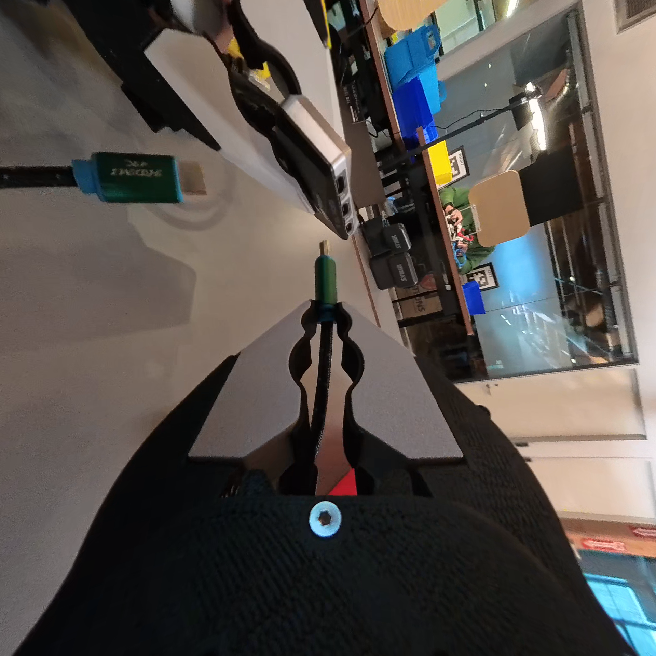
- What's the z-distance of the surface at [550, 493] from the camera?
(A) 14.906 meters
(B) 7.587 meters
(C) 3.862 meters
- C
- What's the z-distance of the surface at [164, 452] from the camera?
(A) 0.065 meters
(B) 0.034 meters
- A
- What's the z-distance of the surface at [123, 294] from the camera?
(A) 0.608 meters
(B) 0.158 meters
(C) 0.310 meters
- B
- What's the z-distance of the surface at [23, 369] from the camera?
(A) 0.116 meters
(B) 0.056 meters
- A
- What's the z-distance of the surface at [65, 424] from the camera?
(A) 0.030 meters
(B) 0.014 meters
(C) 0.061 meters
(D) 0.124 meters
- D
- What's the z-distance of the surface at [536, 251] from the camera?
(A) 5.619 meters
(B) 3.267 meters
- B
